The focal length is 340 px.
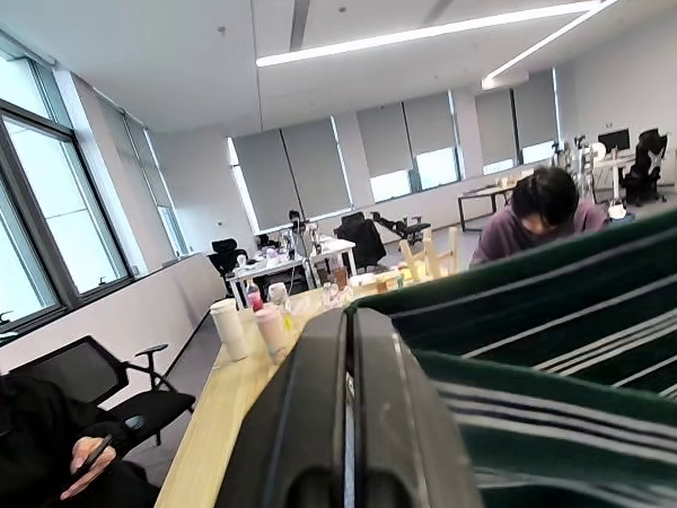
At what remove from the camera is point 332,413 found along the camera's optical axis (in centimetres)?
6.0

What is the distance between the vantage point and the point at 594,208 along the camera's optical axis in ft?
4.07

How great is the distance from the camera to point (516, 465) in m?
0.15

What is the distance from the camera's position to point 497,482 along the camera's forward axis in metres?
0.14

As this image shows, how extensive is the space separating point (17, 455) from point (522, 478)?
1043 millimetres

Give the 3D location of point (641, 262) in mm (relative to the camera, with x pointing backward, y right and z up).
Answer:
(-149, 132, -4)

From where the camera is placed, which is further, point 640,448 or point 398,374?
point 640,448

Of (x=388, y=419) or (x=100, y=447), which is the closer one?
(x=388, y=419)

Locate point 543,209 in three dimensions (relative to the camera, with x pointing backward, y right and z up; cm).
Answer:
(-121.9, 71.8, 15.4)

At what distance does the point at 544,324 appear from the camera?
0.457 feet

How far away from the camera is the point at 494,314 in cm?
12.6

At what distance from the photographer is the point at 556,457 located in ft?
0.50

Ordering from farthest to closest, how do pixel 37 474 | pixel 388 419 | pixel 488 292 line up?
pixel 37 474
pixel 488 292
pixel 388 419

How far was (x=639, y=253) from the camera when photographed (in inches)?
5.83

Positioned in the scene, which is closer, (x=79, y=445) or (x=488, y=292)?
(x=488, y=292)

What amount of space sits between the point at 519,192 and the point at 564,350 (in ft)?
4.27

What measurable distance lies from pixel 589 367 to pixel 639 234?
6.2 cm

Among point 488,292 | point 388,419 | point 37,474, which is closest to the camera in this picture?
point 388,419

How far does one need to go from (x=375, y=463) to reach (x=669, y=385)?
0.669ft

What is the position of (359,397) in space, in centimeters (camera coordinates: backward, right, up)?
(-6.2, 0.4, -2.7)

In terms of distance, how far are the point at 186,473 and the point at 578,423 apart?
0.74 metres

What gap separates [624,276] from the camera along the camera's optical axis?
0.485ft

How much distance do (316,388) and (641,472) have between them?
20.5cm
